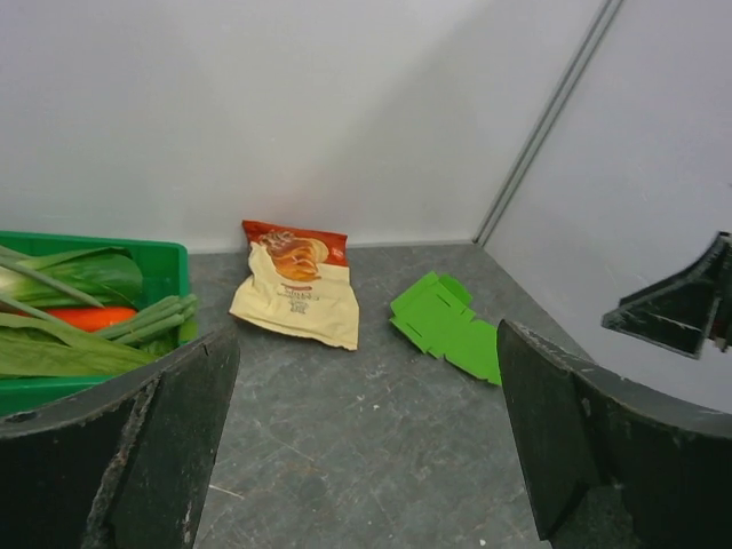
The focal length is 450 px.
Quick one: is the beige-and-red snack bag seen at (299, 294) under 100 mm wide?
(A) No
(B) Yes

A

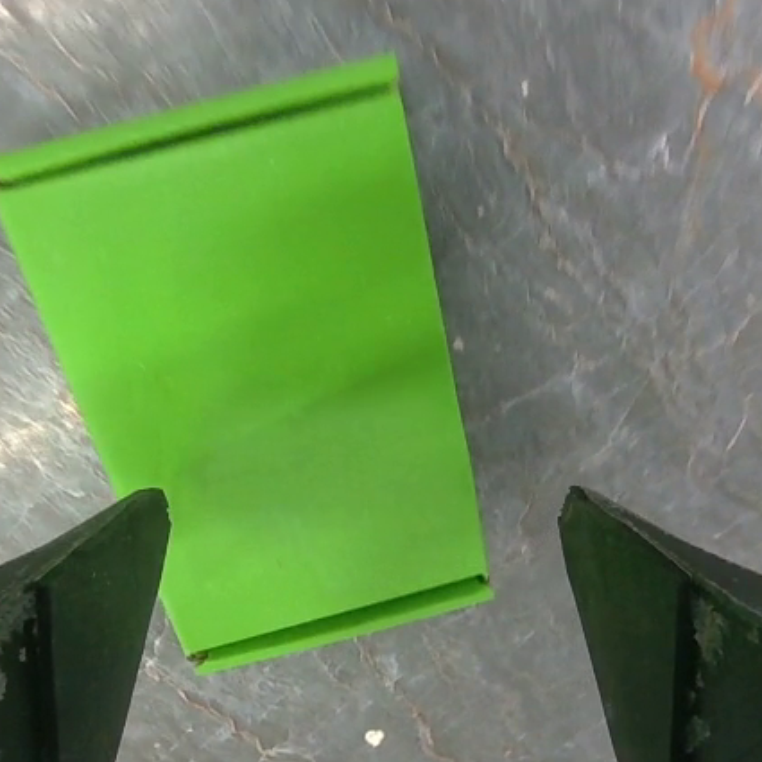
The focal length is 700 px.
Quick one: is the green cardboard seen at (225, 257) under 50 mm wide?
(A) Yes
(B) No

B

